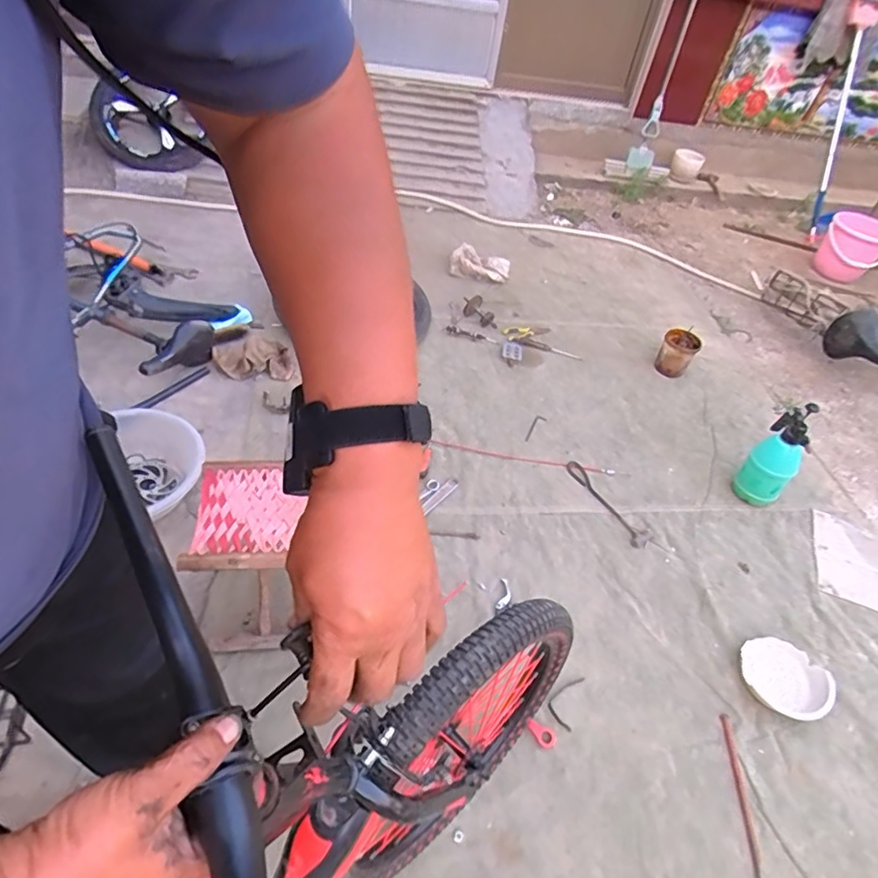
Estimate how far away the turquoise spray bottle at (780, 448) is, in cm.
148.0
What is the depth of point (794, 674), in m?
1.156
